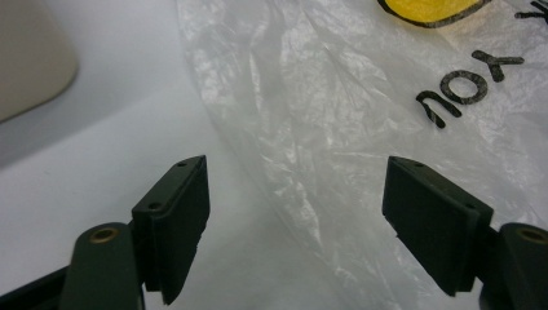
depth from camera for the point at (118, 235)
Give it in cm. 6.2
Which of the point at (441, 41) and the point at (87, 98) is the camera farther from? point at (441, 41)
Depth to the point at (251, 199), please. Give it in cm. 15.3
